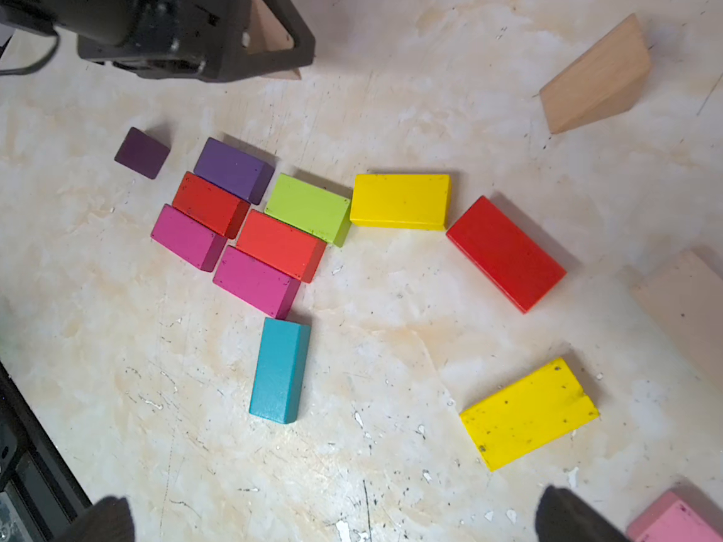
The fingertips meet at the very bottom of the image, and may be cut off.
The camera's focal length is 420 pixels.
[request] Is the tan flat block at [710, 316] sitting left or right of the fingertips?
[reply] Right
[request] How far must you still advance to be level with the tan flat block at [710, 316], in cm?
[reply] About 10.7 cm
